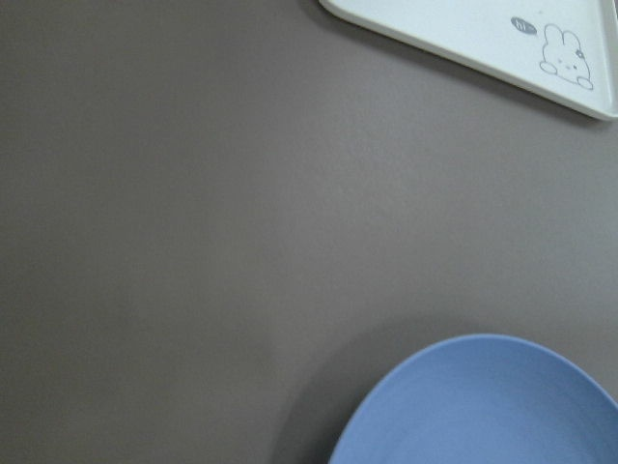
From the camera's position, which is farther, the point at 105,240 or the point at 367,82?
the point at 367,82

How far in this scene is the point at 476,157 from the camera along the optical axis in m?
0.34

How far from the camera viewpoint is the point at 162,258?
24.4 centimetres

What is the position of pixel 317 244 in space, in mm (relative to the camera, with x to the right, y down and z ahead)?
(5, 6, 275)

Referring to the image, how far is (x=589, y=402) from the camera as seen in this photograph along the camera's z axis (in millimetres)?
272

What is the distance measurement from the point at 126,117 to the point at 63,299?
110 mm

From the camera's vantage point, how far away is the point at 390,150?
12.47 inches

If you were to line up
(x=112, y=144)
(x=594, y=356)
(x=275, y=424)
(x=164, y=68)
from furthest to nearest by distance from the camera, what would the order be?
1. (x=594, y=356)
2. (x=164, y=68)
3. (x=112, y=144)
4. (x=275, y=424)

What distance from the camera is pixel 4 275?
21.8 cm

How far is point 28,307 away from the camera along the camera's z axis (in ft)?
0.71

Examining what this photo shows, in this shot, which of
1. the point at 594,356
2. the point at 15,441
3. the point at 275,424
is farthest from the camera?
the point at 594,356

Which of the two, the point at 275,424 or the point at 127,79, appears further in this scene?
the point at 127,79

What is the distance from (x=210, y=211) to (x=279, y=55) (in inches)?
5.05

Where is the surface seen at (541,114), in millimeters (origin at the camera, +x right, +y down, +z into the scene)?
(196, -101, 378)

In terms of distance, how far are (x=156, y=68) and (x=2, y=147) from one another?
99 millimetres

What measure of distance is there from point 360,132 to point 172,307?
0.17 metres

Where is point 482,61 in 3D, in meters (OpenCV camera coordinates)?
(0.139, -0.139, 0.361)

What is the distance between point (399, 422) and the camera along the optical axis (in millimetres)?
244

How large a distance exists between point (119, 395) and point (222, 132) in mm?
159

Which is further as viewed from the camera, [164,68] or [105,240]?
[164,68]

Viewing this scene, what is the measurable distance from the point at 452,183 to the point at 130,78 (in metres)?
0.23

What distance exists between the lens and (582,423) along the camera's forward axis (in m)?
0.28

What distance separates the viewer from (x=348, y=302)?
26.9 cm
